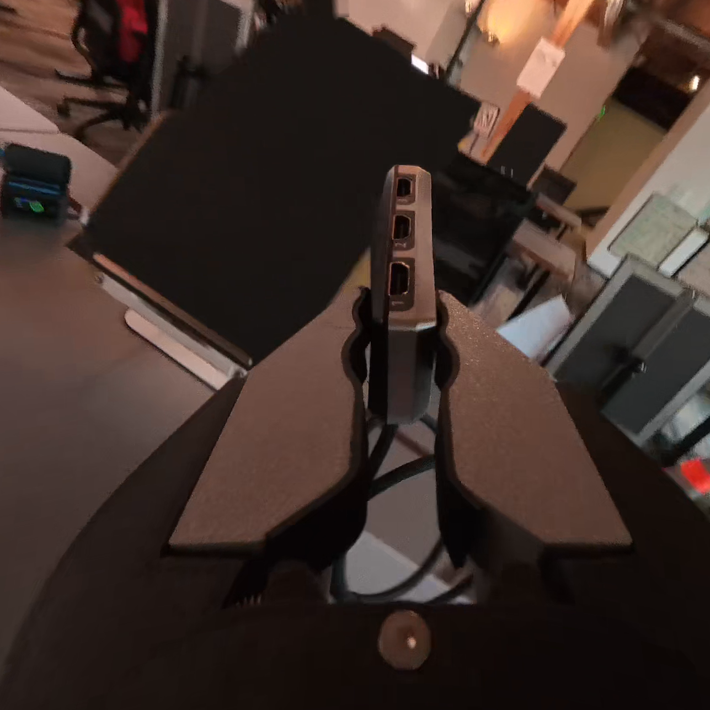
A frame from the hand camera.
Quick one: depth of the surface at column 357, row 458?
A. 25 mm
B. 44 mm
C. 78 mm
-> C
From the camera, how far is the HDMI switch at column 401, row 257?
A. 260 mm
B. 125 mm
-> B
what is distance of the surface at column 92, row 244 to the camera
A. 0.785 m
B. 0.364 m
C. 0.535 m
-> C
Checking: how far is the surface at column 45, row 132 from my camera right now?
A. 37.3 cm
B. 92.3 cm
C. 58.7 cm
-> B
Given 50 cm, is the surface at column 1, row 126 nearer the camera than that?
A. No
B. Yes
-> A
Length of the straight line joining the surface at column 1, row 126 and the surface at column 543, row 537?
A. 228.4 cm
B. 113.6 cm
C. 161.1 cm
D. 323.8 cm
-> B
